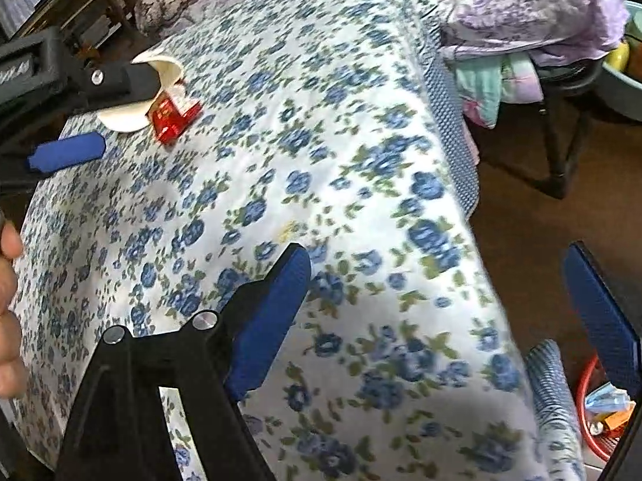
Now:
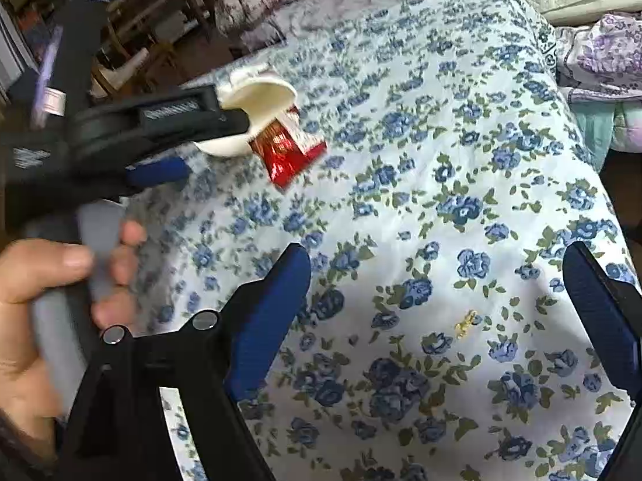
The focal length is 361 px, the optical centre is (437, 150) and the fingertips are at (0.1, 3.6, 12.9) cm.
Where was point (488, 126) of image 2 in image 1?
[327, 71]
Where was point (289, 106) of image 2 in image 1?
[176, 80]
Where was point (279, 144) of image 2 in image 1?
[163, 110]
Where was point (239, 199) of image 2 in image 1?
[137, 164]
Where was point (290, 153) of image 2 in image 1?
[172, 116]
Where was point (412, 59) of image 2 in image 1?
[281, 27]
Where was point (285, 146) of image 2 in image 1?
[167, 110]
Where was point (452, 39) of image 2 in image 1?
[316, 5]
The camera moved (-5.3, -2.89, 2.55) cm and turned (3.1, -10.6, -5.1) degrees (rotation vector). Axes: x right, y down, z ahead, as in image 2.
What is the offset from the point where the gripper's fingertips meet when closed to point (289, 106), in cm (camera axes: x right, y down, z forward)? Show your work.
In image 1: (176, 80)
Lens distortion: too large to triangulate
Depth by eye: about 25.2 cm
Right of the camera: about -11.1 cm
Down from the camera: about -3.3 cm
Offset = (right, down, depth) - fingertips = (-11.1, -3.3, 25.2) - (0.1, 3.6, 12.9) = (-11.2, -6.9, 12.3) cm
Between the fingers? no
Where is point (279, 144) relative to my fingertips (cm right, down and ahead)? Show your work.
In image 1: (163, 110)
Lens distortion: too large to triangulate
Depth by eye: about 20.9 cm
Right of the camera: about -9.8 cm
Down from the camera: about -0.4 cm
Offset = (right, down, depth) - fingertips = (-9.8, -0.4, 20.9) - (0.1, 3.6, 12.9) = (-9.9, -4.0, 8.0) cm
Between the fingers? no
